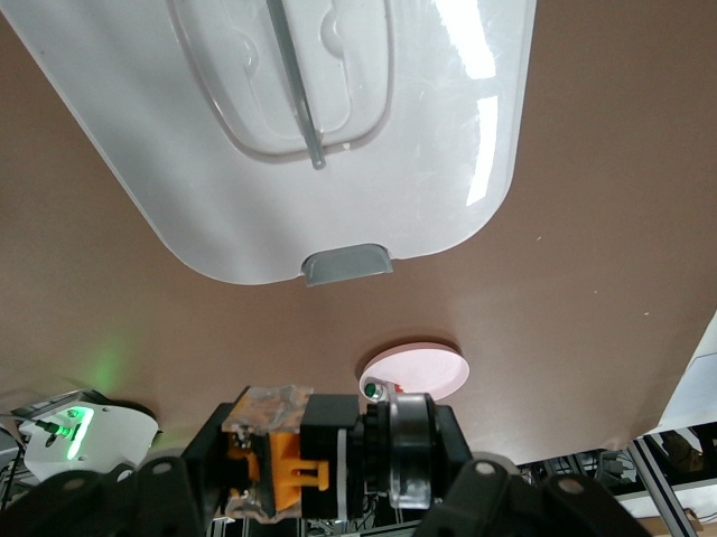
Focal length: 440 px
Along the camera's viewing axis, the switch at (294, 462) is 4.8in out.
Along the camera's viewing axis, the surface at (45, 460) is 26.5in out.
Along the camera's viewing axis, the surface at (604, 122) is 16.6in out.
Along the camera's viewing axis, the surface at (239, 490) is 4.9in out.
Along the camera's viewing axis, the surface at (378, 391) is 28.3in out.
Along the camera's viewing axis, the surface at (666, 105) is 16.3in out.
